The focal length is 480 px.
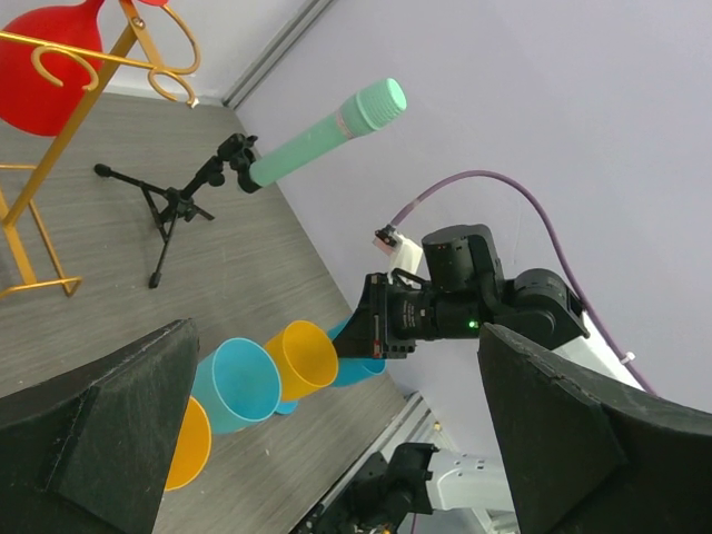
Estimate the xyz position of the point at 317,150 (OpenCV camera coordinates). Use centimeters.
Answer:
(-4.4, -13.1, 54.1)

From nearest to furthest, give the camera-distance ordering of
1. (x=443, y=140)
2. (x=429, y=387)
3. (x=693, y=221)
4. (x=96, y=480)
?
1. (x=96, y=480)
2. (x=693, y=221)
3. (x=443, y=140)
4. (x=429, y=387)

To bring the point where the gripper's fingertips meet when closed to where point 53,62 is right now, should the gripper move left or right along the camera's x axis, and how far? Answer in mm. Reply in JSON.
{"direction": "left", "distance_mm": 233}

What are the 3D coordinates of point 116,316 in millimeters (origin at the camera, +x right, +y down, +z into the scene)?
(-294, 61, 580)

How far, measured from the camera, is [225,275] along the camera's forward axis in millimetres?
752

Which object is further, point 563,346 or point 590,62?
point 590,62

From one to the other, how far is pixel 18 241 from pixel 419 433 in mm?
729

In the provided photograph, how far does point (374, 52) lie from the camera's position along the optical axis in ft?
2.897

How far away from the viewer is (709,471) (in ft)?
0.183

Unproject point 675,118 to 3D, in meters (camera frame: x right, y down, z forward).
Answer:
(0.456, -0.212, 0.690)

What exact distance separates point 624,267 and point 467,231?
0.402m

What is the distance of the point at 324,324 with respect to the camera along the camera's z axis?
0.874 metres

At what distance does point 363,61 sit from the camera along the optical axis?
2.944 feet

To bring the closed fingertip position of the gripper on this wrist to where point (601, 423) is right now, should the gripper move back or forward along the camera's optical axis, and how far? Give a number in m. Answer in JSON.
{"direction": "back", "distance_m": 0.071}

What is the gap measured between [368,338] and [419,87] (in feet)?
1.657

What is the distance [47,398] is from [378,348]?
480 millimetres

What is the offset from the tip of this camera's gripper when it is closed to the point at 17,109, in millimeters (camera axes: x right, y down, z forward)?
(-278, -151, 244)

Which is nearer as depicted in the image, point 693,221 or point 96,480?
point 96,480

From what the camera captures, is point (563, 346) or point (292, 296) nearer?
point (563, 346)

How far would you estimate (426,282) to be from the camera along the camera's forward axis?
1.840 feet

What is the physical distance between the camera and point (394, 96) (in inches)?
19.16

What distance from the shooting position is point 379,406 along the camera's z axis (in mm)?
875

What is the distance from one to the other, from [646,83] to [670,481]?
0.796 meters

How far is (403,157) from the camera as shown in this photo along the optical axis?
89.3cm

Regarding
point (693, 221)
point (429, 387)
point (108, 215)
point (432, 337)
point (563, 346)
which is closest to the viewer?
point (563, 346)

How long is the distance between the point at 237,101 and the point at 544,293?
806 mm

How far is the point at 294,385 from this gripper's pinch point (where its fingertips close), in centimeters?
41.9
